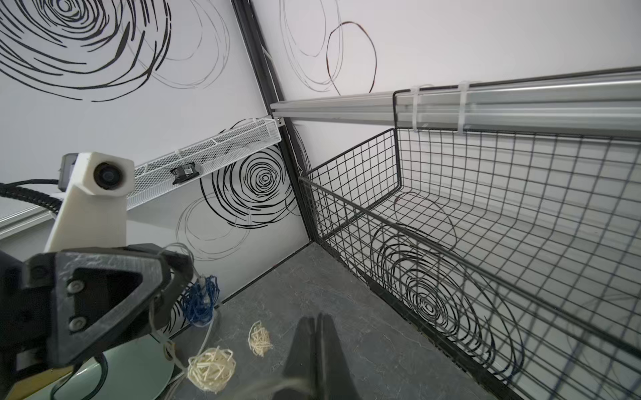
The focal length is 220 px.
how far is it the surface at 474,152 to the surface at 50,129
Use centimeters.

70.9 centimeters

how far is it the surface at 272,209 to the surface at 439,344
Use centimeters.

53.1 centimeters

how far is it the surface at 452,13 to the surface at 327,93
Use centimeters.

25.9 centimeters

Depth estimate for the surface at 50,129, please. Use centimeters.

41.1 centimeters

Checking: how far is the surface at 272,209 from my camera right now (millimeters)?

722 millimeters

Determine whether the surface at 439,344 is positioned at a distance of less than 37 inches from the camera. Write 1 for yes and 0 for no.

1

